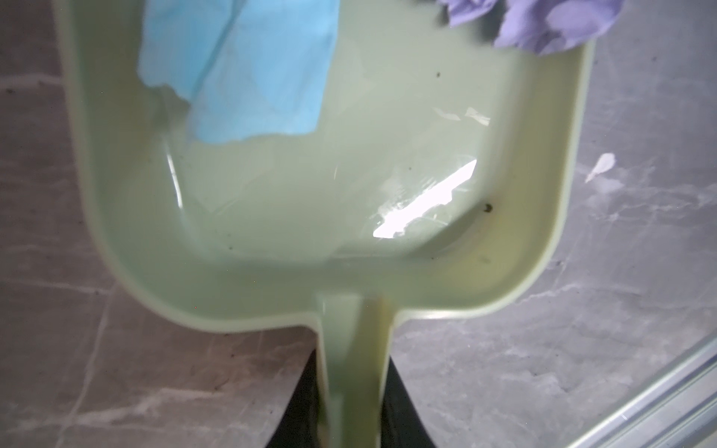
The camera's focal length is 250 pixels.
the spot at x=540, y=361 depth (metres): 0.12
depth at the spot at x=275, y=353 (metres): 0.10
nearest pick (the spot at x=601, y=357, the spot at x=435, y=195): spot at x=435, y=195
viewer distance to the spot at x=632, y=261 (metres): 0.11
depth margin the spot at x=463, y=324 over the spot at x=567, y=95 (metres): 0.03
